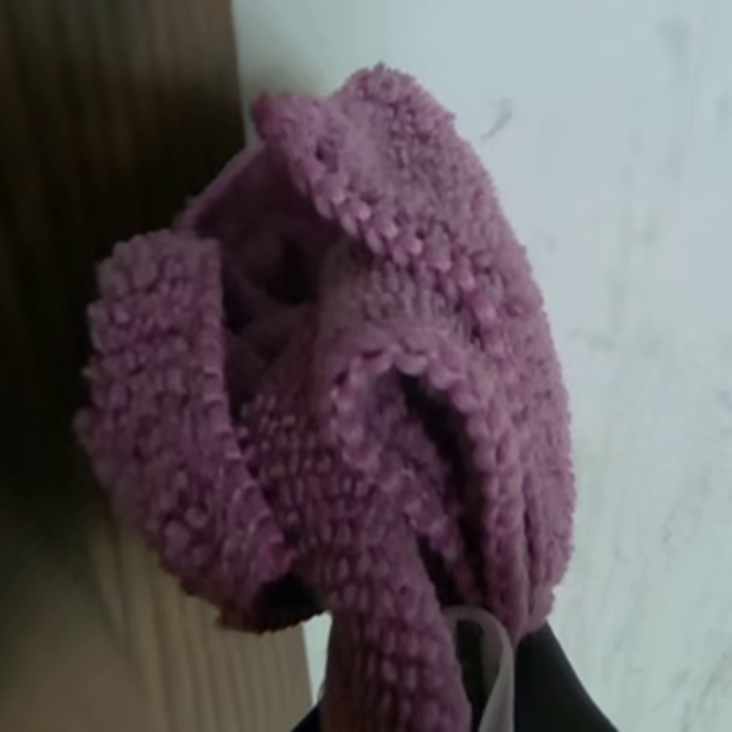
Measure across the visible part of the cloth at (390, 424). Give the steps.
True size ≈ 7.3 cm
Edges: (181, 215), (552, 586)
Size in pixels = √((552 − 181)² + (586 − 215)²) = 525 px
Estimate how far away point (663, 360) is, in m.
0.17
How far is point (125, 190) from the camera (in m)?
0.12
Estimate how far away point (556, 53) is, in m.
0.14
